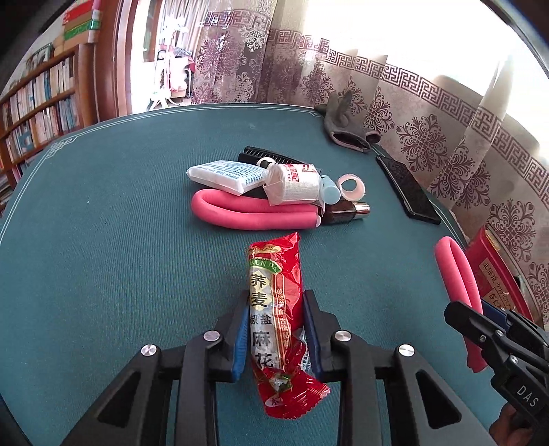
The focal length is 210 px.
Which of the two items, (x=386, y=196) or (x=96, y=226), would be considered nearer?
(x=96, y=226)

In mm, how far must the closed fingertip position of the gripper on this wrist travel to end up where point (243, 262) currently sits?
47

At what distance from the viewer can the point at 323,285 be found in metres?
0.17

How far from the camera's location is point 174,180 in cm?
21.0

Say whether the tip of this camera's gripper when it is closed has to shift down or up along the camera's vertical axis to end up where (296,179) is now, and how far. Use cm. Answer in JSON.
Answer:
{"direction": "up", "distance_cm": 8.5}

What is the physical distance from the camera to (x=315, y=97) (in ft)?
1.65

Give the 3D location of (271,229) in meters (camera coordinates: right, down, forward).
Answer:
(-0.005, -0.011, 0.187)

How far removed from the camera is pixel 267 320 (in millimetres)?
100

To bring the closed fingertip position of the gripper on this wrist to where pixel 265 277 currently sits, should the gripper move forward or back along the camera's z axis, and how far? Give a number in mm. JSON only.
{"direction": "back", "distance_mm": 19}

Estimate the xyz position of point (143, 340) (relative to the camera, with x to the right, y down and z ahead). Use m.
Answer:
(-0.090, 0.066, 0.109)

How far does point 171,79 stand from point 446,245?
3967mm

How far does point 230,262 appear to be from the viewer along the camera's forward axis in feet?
0.53

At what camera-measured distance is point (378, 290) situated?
17.1 cm

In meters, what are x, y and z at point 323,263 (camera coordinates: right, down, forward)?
(0.040, 0.019, 0.180)

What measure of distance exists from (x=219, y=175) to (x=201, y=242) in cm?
6.1

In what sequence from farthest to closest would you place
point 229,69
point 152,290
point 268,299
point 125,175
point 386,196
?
point 229,69
point 386,196
point 125,175
point 152,290
point 268,299

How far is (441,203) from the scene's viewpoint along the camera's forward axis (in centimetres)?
30.7

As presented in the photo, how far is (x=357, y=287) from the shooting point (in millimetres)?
170

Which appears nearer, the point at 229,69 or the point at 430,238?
the point at 430,238

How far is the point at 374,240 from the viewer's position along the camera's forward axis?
21.1 cm

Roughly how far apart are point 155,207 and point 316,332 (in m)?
0.18

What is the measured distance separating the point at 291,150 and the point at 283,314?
0.26m

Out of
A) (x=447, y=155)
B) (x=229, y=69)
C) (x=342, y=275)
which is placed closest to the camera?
(x=342, y=275)

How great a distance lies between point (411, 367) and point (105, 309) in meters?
0.18

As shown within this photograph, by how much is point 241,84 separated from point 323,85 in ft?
0.88

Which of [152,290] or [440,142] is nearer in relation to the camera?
[152,290]

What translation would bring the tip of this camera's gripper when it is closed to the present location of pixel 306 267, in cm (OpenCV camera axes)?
(2.5, -1.3, 4.3)
